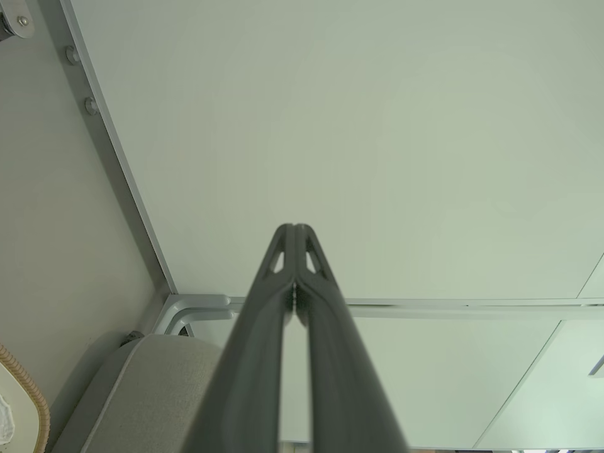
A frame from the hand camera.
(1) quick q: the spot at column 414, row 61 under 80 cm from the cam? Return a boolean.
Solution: True
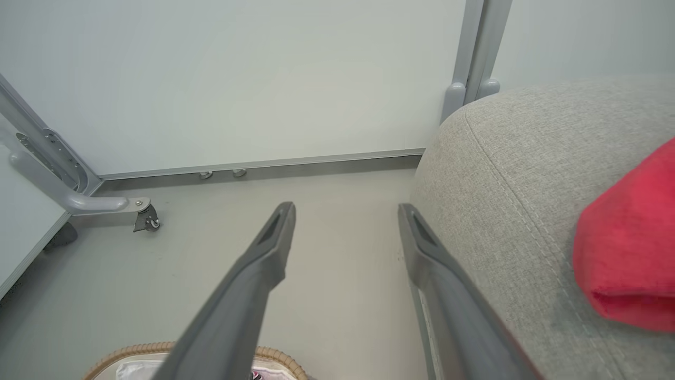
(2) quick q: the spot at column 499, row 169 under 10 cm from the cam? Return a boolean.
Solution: False
